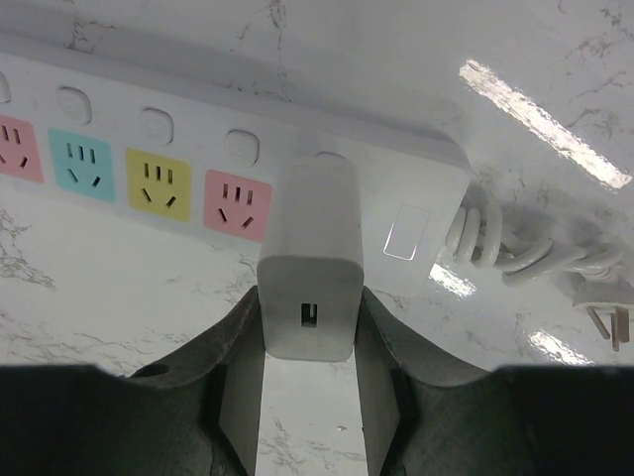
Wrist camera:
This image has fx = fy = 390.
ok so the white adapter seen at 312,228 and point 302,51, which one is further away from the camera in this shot Probably point 302,51.
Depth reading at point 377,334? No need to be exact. I'd say 9cm.
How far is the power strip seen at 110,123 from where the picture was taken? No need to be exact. It's roughly 18cm from the lens.
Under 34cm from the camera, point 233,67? Yep
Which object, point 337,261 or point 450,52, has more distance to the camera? Point 450,52 is further.
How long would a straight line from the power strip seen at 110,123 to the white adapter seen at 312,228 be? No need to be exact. Straight line: 13cm.
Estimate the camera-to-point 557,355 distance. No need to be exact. 24cm.
